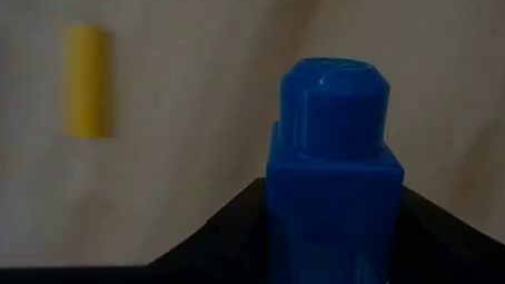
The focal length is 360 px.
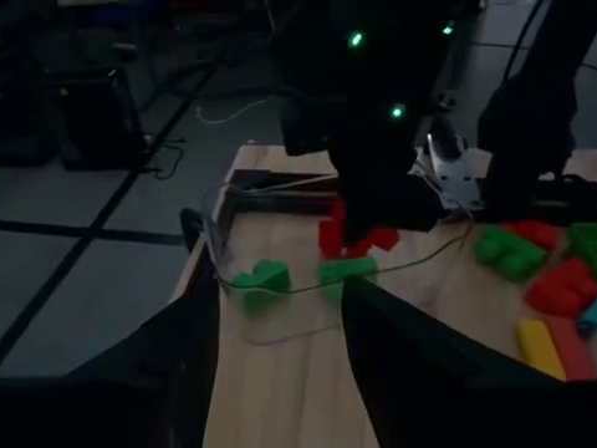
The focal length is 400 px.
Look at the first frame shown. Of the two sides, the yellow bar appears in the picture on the left.
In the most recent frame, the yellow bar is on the right.
